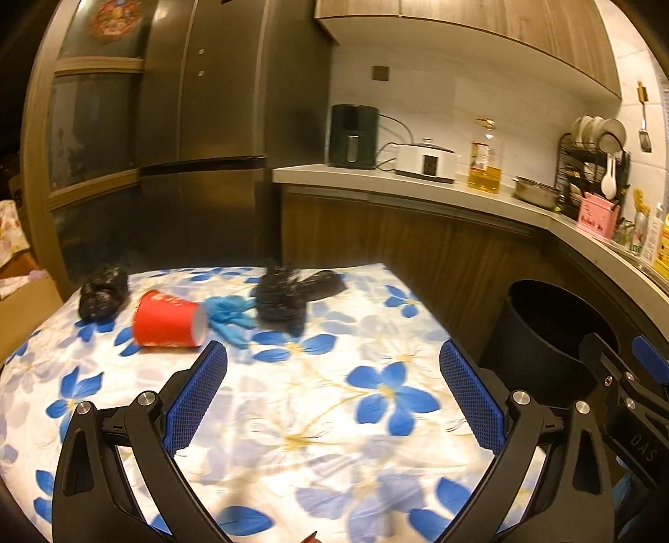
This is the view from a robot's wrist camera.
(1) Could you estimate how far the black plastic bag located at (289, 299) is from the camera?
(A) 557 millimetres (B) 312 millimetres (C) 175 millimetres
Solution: B
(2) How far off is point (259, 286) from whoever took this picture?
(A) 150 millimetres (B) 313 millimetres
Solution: B
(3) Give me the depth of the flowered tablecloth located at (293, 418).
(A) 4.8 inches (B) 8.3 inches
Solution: B
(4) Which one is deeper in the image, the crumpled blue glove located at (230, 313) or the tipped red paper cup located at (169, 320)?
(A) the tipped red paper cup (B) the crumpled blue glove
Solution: B
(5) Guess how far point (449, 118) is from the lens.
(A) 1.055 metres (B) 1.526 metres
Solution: A
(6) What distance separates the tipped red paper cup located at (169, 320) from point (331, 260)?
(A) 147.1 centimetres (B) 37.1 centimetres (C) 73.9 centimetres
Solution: C
